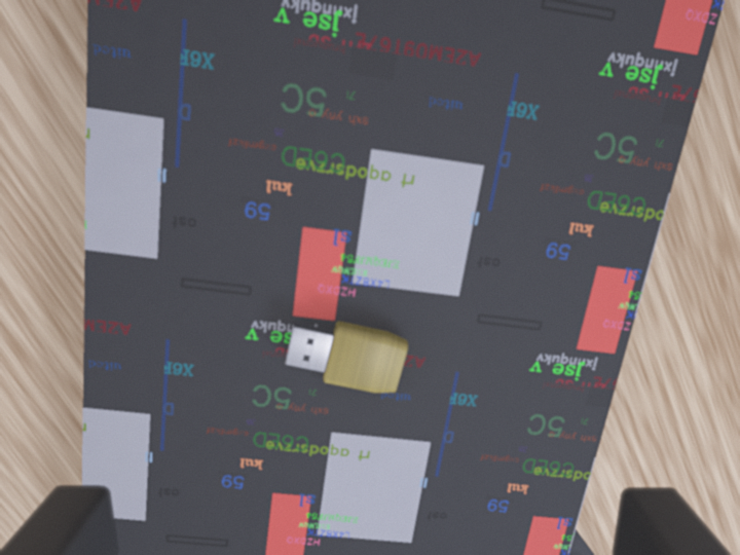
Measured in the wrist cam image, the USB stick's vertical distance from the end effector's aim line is 0.2 centimeters up.
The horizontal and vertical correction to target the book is 0.3 centimeters right and 4.1 centimeters up.
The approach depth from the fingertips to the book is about 7.4 centimeters.
